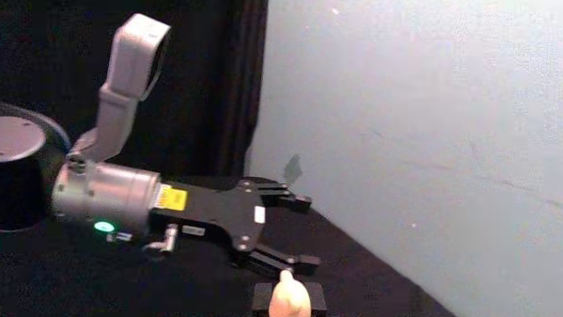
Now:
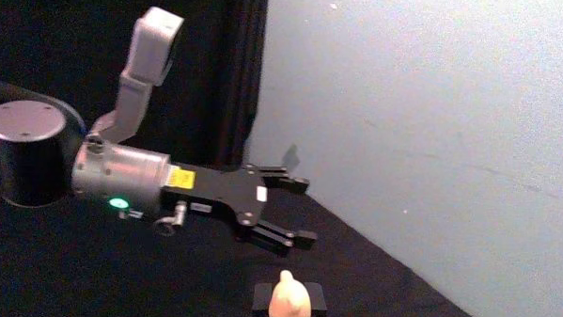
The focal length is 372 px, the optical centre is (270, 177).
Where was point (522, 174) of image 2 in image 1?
[540, 187]
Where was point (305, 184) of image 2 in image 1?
[307, 202]
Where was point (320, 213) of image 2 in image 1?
[324, 225]
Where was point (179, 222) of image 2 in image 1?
[170, 248]
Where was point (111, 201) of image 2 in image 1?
[95, 225]
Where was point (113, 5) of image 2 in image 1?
[109, 14]
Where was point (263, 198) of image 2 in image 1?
[261, 220]
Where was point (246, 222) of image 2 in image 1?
[243, 247]
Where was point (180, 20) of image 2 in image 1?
[167, 28]
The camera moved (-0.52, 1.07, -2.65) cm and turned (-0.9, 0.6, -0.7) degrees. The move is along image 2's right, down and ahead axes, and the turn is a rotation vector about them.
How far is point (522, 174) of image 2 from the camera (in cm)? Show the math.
Match in image 1: (540, 187)
Lens distortion: small
With the camera's turn undone = (540, 187) rotated by (0.9, -0.6, 0.7) degrees = (534, 184)
Parallax in x = 534 − 522 = 12 px
Pixels from centre = 534 − 270 = 264 px
Depth = (focal length × move right − pixels from centre × move ahead) / parallax = (372 × (-0.52) − 264 × (-2.65)) / 12 = (-193.44 − (-699.6)) / 12 = 506.16 / 12 = 42.2 cm
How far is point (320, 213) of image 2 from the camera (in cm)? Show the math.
Match in image 1: (324, 225)
Lens distortion: small
With the camera's turn undone = (324, 225) rotated by (0.9, -0.6, 0.7) degrees = (319, 220)
Parallax in y = 220 − 213 = 7 px, too small to triangulate
Depth ≈ 69.9 cm
